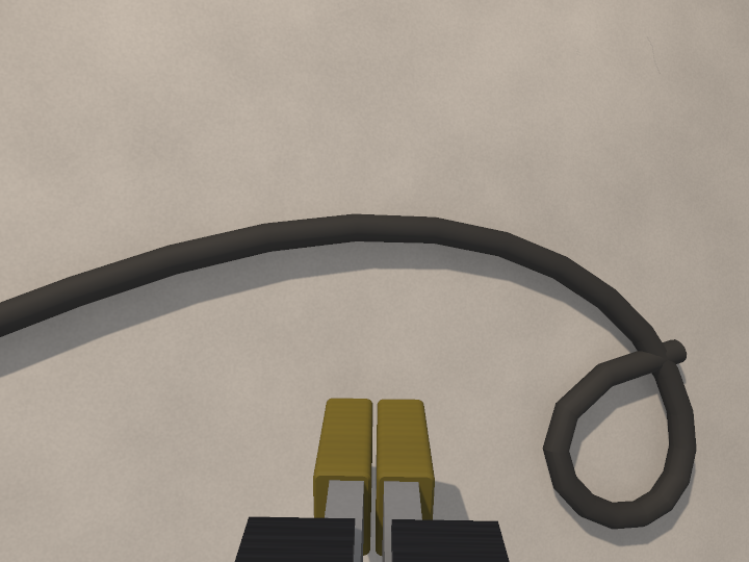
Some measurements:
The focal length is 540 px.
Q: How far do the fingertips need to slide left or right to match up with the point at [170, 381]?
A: The left/right gap between the gripper fingers and the point at [170, 381] measures 4.7 cm left.
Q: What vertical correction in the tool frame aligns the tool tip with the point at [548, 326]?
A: The gripper's vertical error to the point at [548, 326], expressed in its own frame, is 1.2 cm up.
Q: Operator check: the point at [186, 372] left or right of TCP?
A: With respect to the fingers, the point at [186, 372] is located on the left.
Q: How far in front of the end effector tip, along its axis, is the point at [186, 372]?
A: The axial distance from the jaws to the point at [186, 372] is 0.8 cm.
